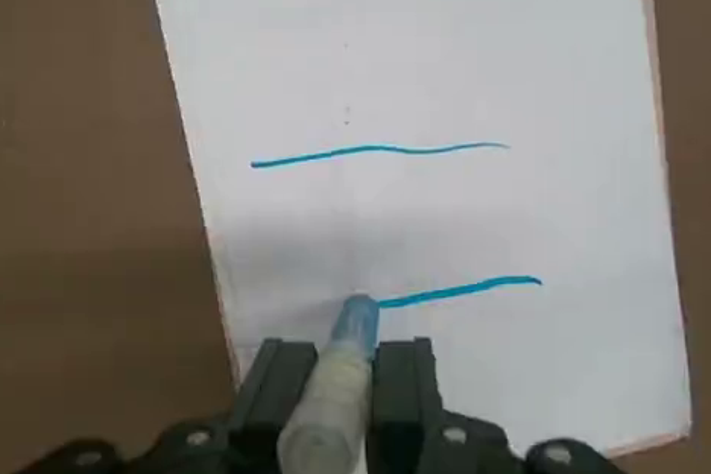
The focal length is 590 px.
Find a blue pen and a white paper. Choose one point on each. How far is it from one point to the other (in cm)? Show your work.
Blue pen: at (330, 404), depth ≈ 11.2 cm
White paper: at (409, 41), depth ≈ 26.0 cm
Gap in the image plane ≈ 10.7 cm
Depth gap = 26.0 − 11.2 = 14.8 cm
Total distance = √(gap in the image plane² + depth gap²) = √(10.7² + 14.8²) = 18.3 cm
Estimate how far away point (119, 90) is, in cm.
24.3
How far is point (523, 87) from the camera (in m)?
0.27
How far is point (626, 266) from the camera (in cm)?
28.9
